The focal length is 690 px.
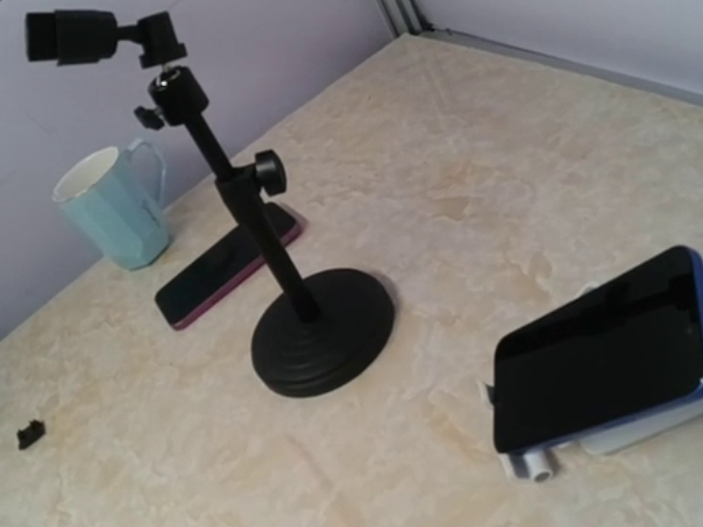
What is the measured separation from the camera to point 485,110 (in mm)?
637

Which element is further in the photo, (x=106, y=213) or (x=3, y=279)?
(x=3, y=279)

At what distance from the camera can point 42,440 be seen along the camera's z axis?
57.3cm

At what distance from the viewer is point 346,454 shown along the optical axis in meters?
0.42

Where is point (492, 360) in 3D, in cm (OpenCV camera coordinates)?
(8.8, 6.0, 42.8)

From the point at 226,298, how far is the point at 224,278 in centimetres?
2.0

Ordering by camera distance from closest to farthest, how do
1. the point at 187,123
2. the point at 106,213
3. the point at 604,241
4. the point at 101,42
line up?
the point at 101,42 → the point at 187,123 → the point at 604,241 → the point at 106,213

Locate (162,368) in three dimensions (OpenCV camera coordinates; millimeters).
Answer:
(-158, 88, 569)

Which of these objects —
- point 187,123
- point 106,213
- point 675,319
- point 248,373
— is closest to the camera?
point 675,319

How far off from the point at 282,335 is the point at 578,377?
238 mm

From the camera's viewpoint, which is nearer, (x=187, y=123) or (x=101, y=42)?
(x=101, y=42)

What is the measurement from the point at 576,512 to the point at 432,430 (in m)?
0.10

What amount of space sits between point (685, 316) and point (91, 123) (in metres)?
0.67

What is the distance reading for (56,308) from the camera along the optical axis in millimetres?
735

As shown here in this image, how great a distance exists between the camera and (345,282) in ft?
1.72

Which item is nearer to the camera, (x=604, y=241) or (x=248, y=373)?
(x=604, y=241)

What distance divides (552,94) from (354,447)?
0.37m

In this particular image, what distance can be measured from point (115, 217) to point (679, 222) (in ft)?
1.63

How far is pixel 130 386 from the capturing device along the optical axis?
0.57 metres

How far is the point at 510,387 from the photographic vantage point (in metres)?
0.38

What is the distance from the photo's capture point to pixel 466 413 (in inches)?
16.04

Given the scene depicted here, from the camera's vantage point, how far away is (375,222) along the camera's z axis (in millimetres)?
586

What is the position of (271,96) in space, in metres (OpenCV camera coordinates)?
(-0.099, -0.208, 0.848)
